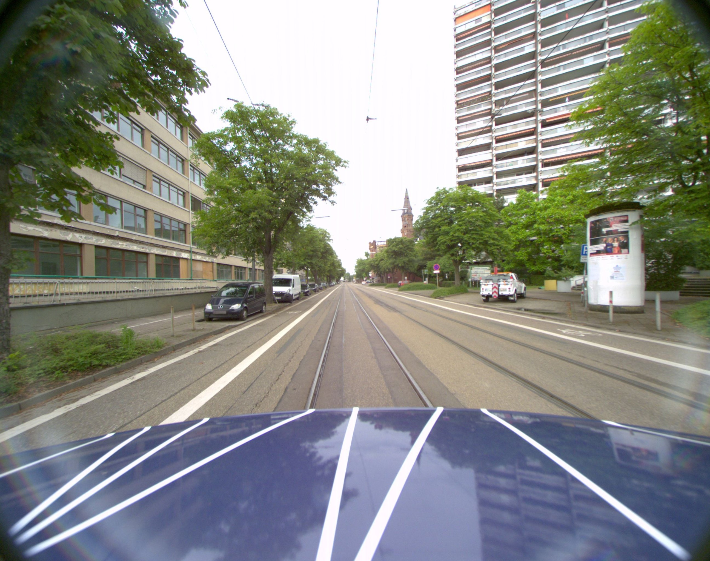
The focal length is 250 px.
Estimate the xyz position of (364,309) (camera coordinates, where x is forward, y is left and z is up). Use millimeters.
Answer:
(14717, -505, -1558)

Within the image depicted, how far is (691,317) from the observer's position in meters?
7.63

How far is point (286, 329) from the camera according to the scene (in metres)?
9.15

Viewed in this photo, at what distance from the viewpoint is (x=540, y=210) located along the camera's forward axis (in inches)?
1064

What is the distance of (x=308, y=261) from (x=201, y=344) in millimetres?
27092

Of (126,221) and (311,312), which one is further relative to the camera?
(126,221)

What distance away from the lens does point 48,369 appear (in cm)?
429

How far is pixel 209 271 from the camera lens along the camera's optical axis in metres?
34.3

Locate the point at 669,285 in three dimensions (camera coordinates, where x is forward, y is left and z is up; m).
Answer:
(12.71, -15.97, -0.10)

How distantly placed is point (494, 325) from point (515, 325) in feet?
2.69

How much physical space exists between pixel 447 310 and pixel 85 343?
1370cm

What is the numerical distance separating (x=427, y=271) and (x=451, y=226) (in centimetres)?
2417

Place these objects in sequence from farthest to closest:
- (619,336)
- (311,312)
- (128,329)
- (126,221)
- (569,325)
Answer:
(126,221), (311,312), (128,329), (569,325), (619,336)

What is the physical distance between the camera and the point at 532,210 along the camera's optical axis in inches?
1119

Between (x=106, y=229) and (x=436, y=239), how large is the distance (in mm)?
29069

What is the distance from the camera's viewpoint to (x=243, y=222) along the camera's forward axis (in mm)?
12028

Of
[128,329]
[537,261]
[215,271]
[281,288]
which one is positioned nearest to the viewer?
[128,329]

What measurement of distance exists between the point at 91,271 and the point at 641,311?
3121cm

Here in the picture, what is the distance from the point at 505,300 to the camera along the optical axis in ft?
58.0

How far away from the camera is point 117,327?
9804 mm

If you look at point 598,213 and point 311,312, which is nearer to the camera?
point 598,213

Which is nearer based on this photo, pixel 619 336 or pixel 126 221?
pixel 619 336

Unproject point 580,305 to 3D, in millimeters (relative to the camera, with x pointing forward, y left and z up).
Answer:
(13181, -11819, -1178)
